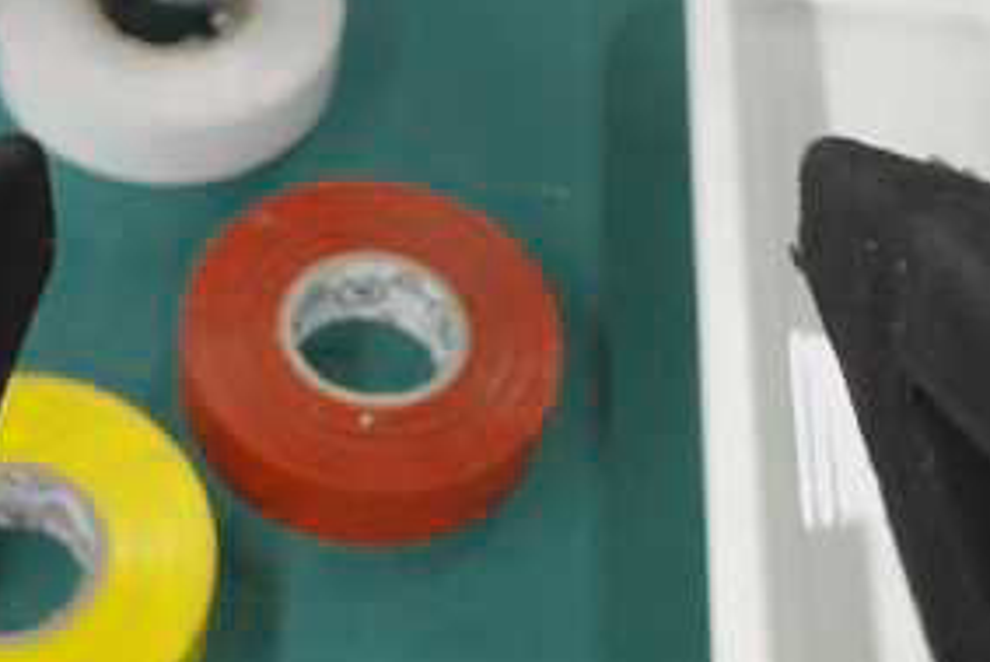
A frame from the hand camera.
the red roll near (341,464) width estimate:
70 millimetres.
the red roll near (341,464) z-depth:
406 millimetres.
